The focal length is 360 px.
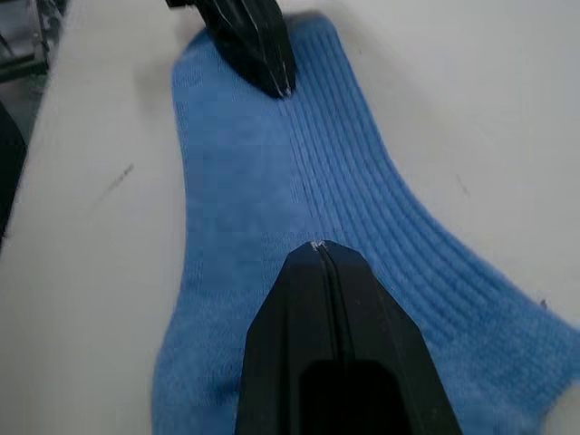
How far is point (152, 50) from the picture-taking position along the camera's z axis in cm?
19.7

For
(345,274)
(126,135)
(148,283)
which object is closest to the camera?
(345,274)

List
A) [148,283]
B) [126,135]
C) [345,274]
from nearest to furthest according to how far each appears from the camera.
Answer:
1. [345,274]
2. [148,283]
3. [126,135]

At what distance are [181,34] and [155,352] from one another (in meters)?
0.179

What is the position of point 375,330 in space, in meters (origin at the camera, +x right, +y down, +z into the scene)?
(0.015, 0.020, 0.061)

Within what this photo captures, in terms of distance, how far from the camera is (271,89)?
0.497 feet

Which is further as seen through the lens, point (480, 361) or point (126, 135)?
point (126, 135)

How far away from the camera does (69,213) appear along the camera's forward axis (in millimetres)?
136

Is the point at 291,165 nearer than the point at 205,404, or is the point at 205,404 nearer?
the point at 205,404

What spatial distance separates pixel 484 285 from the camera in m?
0.091

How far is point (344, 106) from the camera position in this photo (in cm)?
14.5

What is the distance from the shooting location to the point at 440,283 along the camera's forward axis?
95 millimetres

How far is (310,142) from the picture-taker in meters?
0.135

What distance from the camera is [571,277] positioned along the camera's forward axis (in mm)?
104

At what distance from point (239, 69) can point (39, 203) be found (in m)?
0.100

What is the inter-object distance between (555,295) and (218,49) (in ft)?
0.525

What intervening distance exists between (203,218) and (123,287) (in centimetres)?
3.3

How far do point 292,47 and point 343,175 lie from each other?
3.28 inches

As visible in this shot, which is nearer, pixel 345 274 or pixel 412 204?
pixel 345 274

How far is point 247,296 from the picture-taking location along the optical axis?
0.098m

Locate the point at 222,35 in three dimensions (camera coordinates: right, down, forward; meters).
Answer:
(-0.030, -0.080, 0.157)

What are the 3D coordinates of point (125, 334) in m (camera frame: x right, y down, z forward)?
(-0.048, 0.035, 0.103)

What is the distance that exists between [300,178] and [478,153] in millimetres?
71
